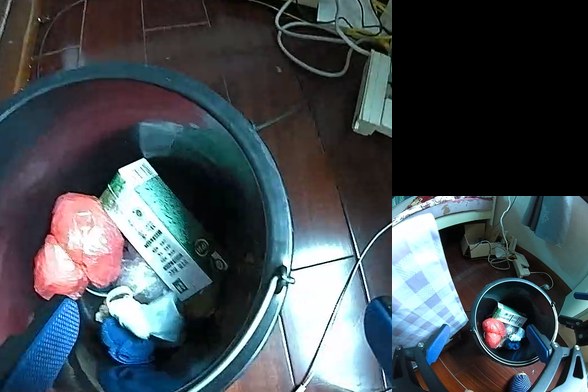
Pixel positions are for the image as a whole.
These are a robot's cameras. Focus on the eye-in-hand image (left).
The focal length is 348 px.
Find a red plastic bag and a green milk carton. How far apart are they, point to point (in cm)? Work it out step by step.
Red plastic bag: pixel (78, 245), depth ≈ 29.9 cm
Green milk carton: pixel (160, 228), depth ≈ 30.0 cm
Offset in the image plane ≈ 8.0 cm
Depth offset = 30.0 - 29.9 = 0.1 cm
Straight-line distance = √(offset in the image plane² + depth offset²) = √(8.0² + 0.1²) = 8.0 cm
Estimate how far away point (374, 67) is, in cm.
47.1
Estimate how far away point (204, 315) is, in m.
0.311
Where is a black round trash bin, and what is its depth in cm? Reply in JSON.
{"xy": [276, 194], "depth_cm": 20.0}
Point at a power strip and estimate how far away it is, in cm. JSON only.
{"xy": [380, 92], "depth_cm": 46.4}
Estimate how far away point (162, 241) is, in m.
0.305
